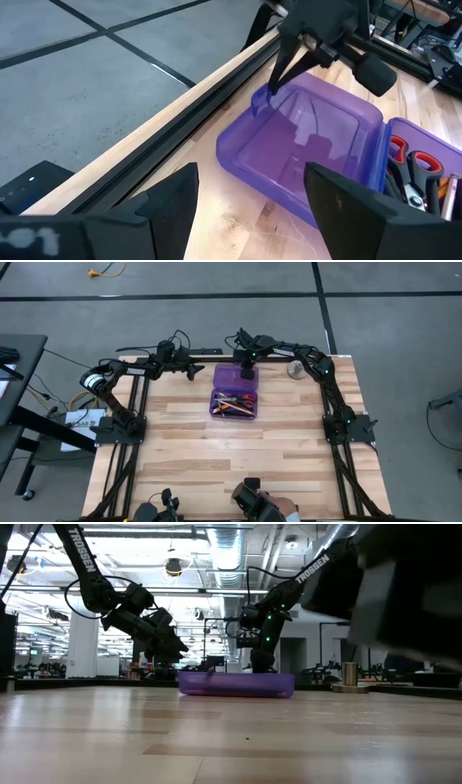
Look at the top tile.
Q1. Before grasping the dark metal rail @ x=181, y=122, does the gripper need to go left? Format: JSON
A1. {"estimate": true}

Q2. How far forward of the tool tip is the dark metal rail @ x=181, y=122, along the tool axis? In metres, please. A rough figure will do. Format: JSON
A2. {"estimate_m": 0.12}

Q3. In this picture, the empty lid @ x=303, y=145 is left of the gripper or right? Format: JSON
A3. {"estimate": "right"}

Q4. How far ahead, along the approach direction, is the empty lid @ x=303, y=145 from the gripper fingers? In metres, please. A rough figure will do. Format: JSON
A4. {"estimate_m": 0.15}

